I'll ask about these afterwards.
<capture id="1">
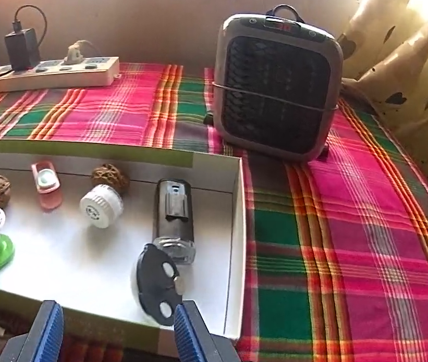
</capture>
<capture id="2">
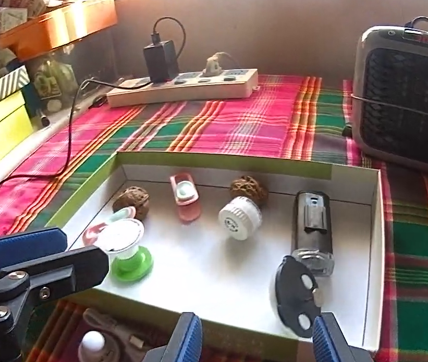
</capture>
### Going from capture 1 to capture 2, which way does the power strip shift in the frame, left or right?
right

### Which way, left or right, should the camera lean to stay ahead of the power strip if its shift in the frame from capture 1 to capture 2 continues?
right

